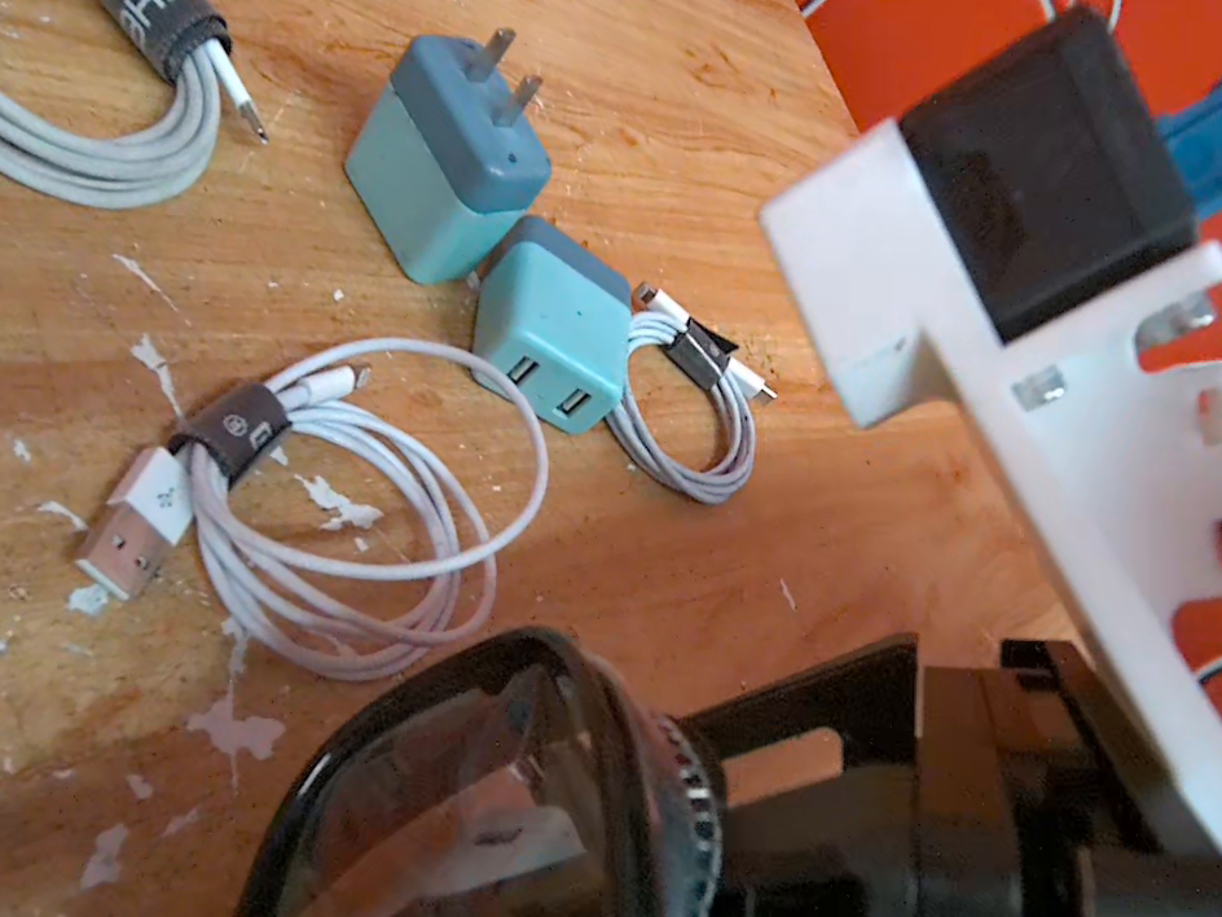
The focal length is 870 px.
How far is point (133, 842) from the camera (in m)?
0.15
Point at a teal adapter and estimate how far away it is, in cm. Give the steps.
Position in the image: (448, 161)
Edges: (363, 202), (527, 105)
Size in pixels = sqrt((527 - 363)**2 + (202 - 105)**2) = 191 px
Physical size ~ 5.0 cm
Distance from the camera = focal length * physical size / size in pixels = 870 * 5.0 / 191 = 22.8 cm
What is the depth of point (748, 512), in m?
0.31
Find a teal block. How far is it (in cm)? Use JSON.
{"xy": [439, 237], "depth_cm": 23.5}
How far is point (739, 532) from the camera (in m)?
0.31
